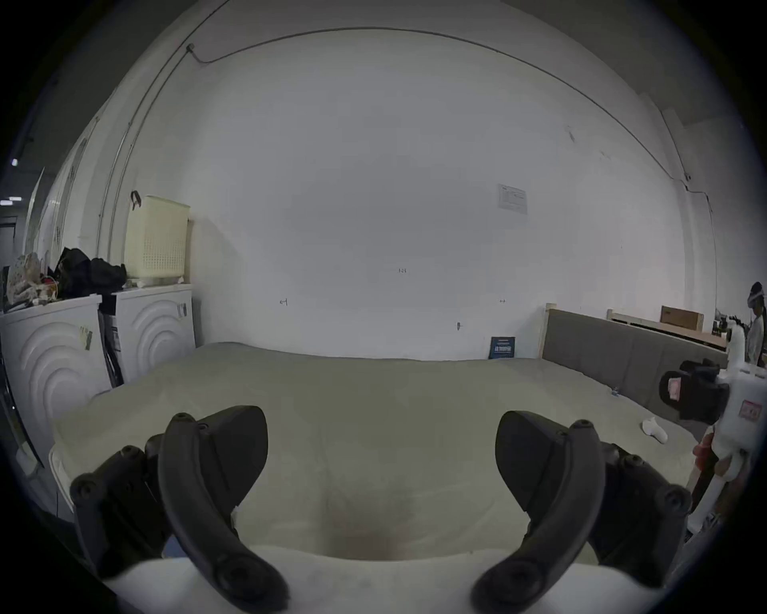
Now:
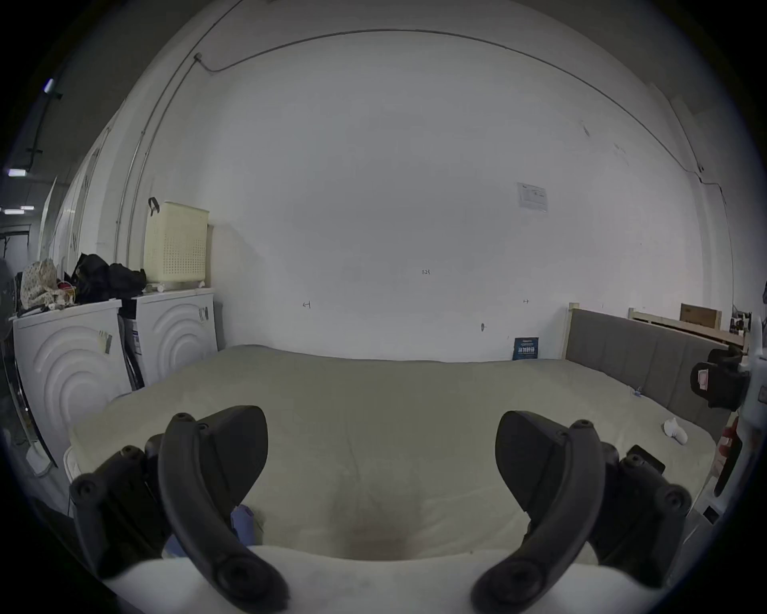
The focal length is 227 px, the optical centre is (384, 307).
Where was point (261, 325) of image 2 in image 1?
[238, 323]
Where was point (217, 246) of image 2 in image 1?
[197, 242]
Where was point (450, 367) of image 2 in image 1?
[425, 365]
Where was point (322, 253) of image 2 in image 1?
[299, 250]
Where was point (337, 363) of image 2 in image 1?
[313, 361]
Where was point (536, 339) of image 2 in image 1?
[512, 339]
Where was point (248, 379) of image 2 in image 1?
[224, 376]
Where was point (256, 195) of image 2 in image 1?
[237, 191]
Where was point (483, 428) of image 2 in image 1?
[455, 425]
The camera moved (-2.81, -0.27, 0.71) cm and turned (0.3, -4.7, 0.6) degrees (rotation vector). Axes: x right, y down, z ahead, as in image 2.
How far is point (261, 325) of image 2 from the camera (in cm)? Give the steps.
Same point in image 1: (238, 323)
Lens distortion: too large to triangulate
Depth ≈ 125.5 cm
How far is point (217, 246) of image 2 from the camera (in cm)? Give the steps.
Same point in image 1: (197, 242)
Lens distortion: too large to triangulate
Depth ≈ 121.4 cm
